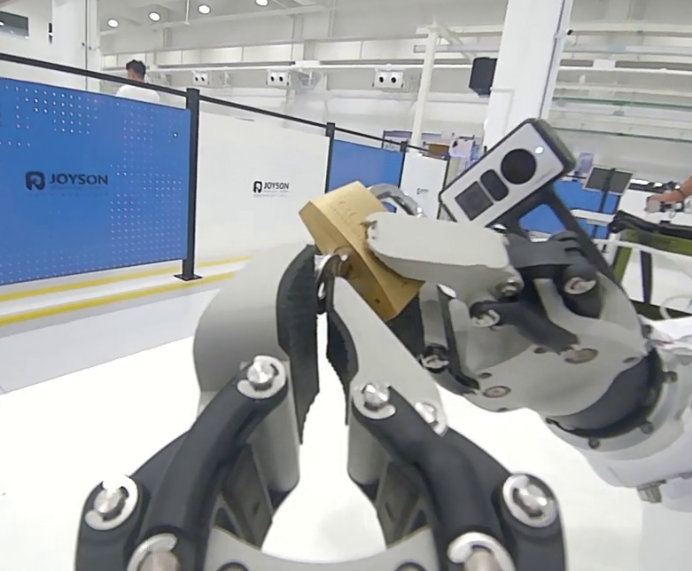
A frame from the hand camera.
Input: Tell me if the spot at pixel <576, 334> is beyond 9.5 inches from the camera. (yes/no)
Output: no
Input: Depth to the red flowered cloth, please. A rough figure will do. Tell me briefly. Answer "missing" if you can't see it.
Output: missing
